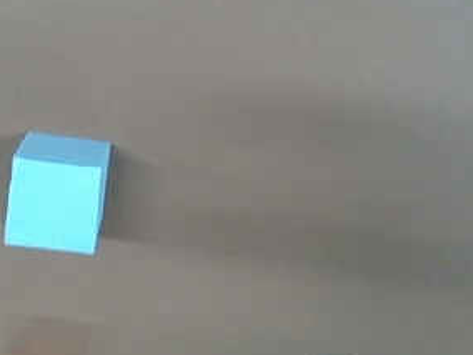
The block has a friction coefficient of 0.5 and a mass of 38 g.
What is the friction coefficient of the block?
0.5
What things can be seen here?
A light blue block and the plain grey-brown surface it sits on.
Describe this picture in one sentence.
A light blue block sits on the left side of a plain grey-brown surface, with soft shadows stretching to the right.
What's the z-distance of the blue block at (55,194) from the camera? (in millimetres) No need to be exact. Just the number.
409
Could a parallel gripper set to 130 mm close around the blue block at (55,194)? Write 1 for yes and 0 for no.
1
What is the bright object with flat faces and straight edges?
A light blue block
